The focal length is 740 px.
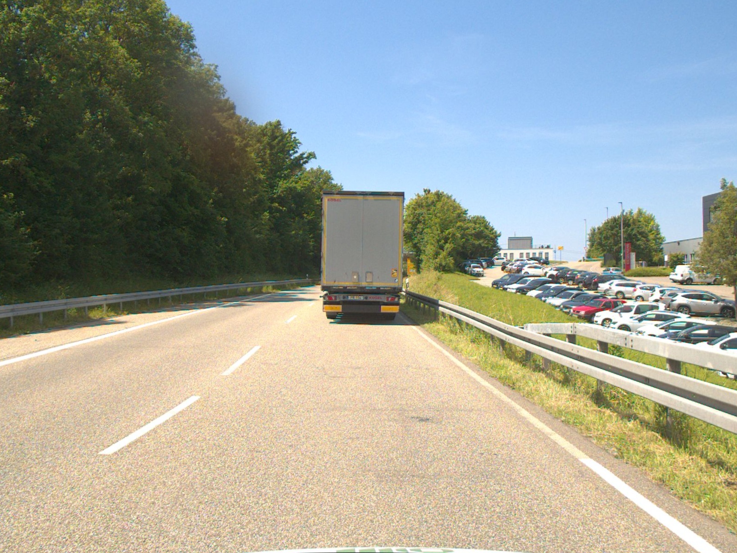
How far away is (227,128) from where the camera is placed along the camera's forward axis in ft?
213

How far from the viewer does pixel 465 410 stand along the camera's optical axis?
8.72 metres

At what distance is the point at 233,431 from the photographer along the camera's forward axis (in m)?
7.22

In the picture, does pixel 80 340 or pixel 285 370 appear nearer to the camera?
pixel 285 370

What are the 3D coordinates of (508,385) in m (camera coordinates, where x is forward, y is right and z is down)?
(10.67, 2.00, 1.48)

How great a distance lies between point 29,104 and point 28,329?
15.1m

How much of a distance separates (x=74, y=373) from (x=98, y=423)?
13.8ft

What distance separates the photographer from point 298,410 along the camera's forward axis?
844 cm

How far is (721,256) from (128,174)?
3600 centimetres

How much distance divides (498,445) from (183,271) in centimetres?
4588

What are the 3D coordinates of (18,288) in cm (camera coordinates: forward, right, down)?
(2945, -1398, 46)

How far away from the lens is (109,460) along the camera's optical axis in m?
6.05

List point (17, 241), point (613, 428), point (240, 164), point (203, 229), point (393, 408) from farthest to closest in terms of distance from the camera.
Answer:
point (240, 164), point (203, 229), point (17, 241), point (393, 408), point (613, 428)

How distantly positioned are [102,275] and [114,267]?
971 millimetres

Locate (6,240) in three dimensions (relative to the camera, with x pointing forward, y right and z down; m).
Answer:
(24.89, -12.22, -1.16)

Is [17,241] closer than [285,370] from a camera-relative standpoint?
No

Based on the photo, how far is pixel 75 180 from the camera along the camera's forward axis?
31.8 m

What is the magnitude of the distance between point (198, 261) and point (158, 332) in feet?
111

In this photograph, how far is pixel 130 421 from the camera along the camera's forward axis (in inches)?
299

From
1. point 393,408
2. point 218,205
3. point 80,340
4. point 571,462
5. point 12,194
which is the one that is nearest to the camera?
point 571,462

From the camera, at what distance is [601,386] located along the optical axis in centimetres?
937

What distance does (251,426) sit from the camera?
740 centimetres

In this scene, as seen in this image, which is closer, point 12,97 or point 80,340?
point 80,340
